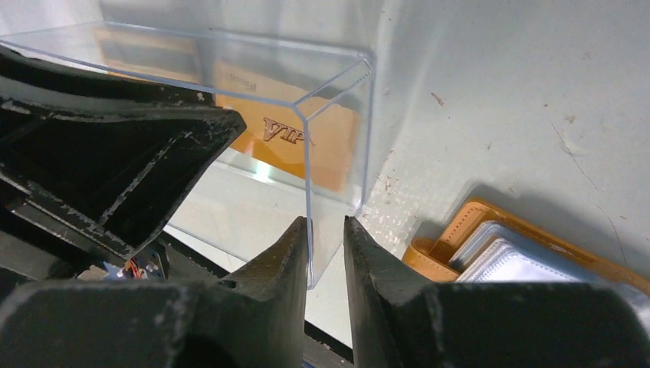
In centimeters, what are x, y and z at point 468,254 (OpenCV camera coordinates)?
(7.1, 3.5, 16.6)

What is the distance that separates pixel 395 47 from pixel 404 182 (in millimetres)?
68

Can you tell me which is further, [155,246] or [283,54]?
[155,246]

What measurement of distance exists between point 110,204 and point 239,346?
11.5 centimetres

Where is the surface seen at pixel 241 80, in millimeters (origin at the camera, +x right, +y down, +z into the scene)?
(-50, -60, 189)

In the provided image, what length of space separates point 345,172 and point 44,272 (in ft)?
0.452

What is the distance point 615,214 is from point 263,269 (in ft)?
0.470

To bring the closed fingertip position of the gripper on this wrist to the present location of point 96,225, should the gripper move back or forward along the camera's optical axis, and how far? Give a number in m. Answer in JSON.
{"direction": "back", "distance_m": 0.029}

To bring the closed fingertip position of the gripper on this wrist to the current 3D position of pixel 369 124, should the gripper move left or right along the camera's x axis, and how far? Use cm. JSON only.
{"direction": "right", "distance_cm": 2.2}

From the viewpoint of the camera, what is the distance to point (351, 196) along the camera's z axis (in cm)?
19.7

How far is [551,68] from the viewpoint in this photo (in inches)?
4.64

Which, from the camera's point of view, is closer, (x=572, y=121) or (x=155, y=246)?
(x=572, y=121)

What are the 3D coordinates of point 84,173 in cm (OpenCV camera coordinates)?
(-9.1, -0.4, 12.2)

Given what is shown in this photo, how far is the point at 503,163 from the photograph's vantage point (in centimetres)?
14.4

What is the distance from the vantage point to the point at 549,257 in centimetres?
14.5

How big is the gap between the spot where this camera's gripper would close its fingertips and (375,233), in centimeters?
6.4

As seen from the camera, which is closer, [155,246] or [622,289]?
[622,289]

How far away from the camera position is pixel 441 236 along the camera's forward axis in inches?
6.93

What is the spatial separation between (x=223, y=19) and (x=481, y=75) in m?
0.131

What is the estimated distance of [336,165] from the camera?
187 mm

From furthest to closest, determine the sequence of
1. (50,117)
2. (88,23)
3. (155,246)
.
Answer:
(155,246) > (88,23) > (50,117)

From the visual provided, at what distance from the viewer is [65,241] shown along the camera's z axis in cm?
12.1

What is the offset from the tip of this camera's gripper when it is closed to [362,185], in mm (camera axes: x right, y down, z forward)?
(20, -17, 39)

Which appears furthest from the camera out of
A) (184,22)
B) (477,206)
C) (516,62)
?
(184,22)

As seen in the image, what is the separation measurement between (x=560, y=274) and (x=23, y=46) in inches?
15.98

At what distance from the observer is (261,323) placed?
0.159 ft

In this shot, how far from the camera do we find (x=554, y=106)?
124 mm
